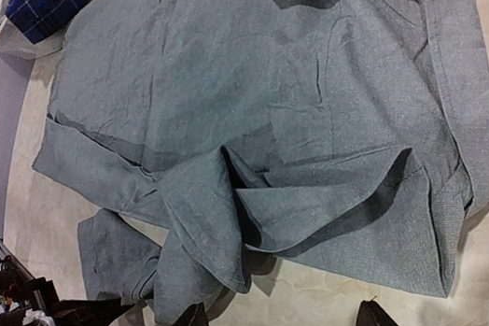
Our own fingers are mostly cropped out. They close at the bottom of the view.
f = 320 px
Question: Looking at the wrist camera feed, what's the up/down separation between the grey cloth located at (275, 93) and the gripper's pointing line?
A. 3cm down B. 3cm up
Answer: B.

Question: The grey cloth located at (275, 93) is how far from the camera?
A. 24cm B. 12cm
Answer: A.

